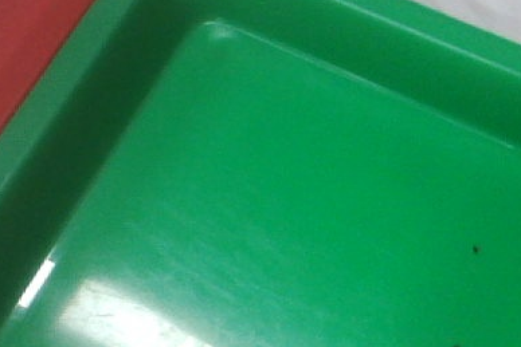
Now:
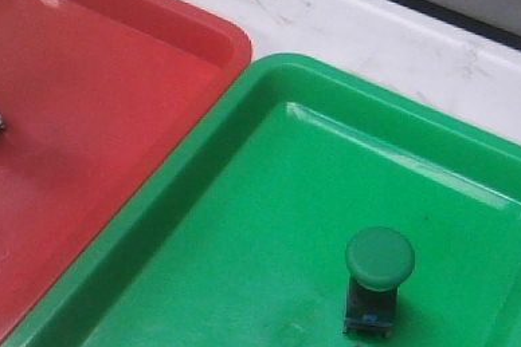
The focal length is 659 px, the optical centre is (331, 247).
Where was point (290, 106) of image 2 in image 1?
[216, 29]
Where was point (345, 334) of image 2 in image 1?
out of view
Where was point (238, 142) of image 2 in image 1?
[118, 117]
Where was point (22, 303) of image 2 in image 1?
out of view
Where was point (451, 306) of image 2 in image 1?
out of view
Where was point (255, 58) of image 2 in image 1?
out of view
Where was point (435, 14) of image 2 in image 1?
out of view
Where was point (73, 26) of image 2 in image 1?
out of view
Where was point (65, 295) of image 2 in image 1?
out of view
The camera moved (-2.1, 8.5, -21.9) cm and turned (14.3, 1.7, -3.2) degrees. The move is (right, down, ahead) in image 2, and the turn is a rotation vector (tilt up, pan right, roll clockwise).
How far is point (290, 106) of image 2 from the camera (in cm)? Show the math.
Same point in image 1: (216, 29)
Lens distortion: small
With the camera's turn undone = (216, 29) rotated by (-14.3, -1.7, 3.2) degrees = (209, 194)
Disparity in y = 194 - 106 = 88 px
Pixels from centre = 194 - 247 = -53 px
Depth = (focal length * move down - pixels from centre * move ahead) / disparity = (659 * 8.5 - (-53) * (-21.9)) / 88 = (5601.5 - 1160.7) / 88 = 4440.8 / 88 = 50.5 cm
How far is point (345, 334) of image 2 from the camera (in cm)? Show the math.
Same point in image 1: out of view, so can't triangulate
Estimated depth ≈ 41.0 cm
